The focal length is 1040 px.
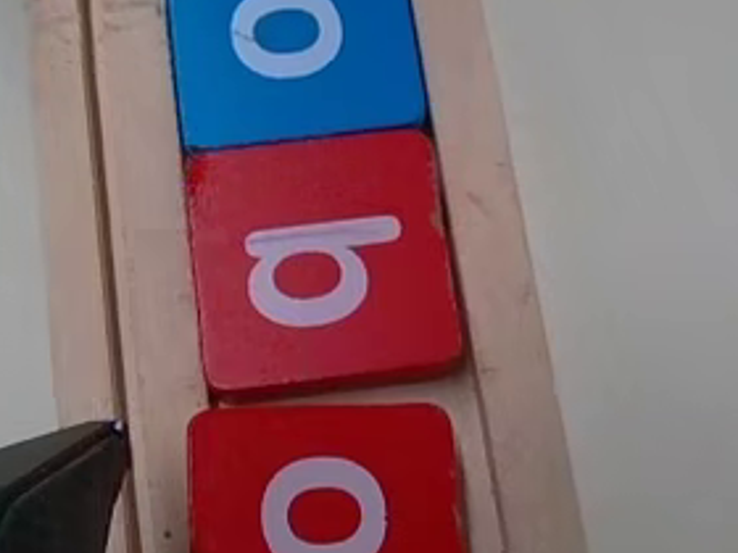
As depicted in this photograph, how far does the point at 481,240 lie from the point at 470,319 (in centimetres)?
1.1

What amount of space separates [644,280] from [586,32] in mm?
39

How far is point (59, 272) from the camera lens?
0.132 meters

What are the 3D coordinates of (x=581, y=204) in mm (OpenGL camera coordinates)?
(29, 10, -147)

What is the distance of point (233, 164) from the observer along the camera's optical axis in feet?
0.429

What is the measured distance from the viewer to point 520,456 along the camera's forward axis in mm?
121

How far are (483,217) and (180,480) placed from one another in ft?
0.161

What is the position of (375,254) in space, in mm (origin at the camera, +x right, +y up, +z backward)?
(1, 3, -126)

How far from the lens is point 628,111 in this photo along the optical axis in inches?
5.99

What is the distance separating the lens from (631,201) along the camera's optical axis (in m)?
0.147

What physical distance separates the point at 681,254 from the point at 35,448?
0.302ft

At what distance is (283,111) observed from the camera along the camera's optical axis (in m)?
0.133

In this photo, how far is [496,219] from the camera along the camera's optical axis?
13.2cm

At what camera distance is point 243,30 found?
5.40 inches

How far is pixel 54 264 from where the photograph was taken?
0.132 m

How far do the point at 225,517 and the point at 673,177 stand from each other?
0.079m

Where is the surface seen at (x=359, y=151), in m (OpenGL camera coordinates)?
(-0.001, 0.015, -0.131)
